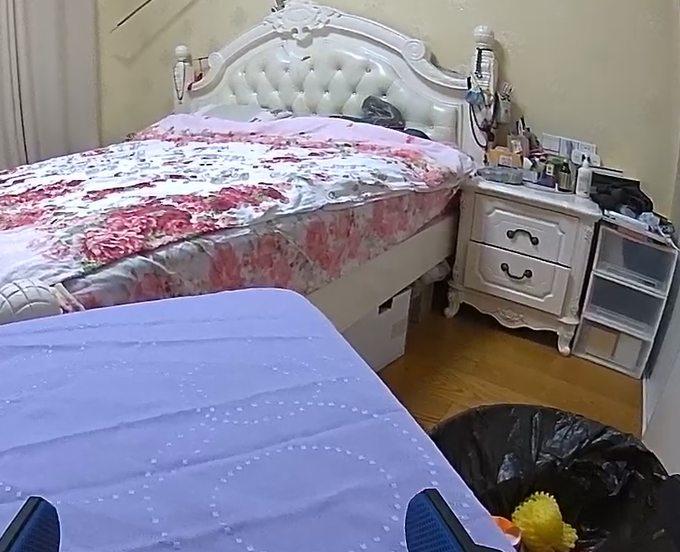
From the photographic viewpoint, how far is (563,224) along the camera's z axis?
1656mm

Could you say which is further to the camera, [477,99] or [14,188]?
[477,99]

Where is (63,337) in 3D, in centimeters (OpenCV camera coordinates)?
(-25.0, 4.9, 39.6)

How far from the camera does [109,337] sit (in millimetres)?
398

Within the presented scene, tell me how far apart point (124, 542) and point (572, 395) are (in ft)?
5.280

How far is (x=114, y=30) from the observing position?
9.497 ft

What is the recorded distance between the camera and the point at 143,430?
0.943 feet

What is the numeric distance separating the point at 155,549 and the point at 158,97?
330.3 centimetres

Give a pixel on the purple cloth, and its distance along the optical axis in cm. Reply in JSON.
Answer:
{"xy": [64, 476], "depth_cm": 23.9}

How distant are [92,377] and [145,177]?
3.019ft

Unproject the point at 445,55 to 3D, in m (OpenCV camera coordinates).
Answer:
(0.526, -1.028, 2.096)

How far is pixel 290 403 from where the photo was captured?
1.071ft

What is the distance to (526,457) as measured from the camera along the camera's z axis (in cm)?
43.9

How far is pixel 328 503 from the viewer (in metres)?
0.243

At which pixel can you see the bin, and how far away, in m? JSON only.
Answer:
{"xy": [563, 460], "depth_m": 0.424}

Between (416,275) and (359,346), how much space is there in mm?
395

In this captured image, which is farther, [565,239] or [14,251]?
[565,239]

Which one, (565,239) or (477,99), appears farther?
(477,99)

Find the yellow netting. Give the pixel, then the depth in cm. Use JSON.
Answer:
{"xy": [542, 524], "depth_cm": 39.1}

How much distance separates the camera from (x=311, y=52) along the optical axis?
2340mm
